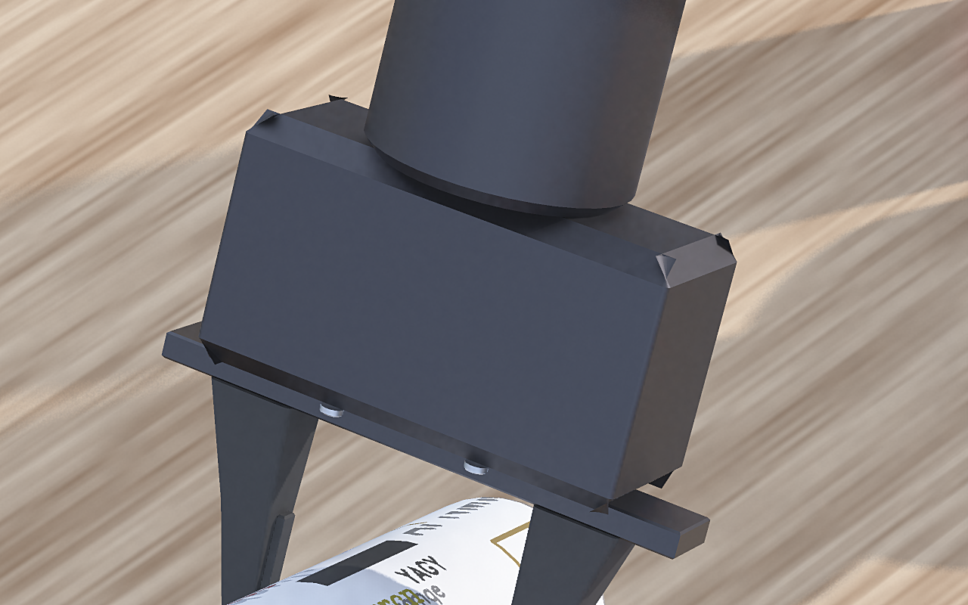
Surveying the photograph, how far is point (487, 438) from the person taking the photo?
829 millimetres

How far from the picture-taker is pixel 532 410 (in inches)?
32.41

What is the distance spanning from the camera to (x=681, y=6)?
0.821 metres

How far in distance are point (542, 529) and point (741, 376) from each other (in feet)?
0.977

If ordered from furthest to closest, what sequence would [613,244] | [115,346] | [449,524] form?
[115,346] > [449,524] > [613,244]

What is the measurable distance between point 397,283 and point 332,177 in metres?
0.025

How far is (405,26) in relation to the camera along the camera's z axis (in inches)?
32.18

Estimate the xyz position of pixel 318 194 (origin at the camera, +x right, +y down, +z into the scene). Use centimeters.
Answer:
(-3.3, -2.2, 83.7)

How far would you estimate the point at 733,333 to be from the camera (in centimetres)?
113.5

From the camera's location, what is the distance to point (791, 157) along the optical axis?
3.826 ft

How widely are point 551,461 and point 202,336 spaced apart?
3.21 inches

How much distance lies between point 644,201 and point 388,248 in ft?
1.093

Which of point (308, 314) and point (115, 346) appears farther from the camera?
point (115, 346)

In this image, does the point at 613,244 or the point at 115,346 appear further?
the point at 115,346

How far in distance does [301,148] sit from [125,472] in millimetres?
290

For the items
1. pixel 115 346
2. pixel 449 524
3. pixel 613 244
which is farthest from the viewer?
pixel 115 346

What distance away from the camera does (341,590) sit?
84.0 centimetres

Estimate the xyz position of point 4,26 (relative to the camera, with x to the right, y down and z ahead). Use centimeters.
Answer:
(-13.7, -7.9, 118.7)

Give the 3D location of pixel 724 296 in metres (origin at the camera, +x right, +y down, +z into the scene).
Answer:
(0.049, -0.001, 0.838)

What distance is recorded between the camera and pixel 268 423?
862mm

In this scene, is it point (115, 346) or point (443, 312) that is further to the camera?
point (115, 346)

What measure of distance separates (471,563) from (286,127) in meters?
0.105

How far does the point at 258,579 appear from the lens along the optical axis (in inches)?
34.41
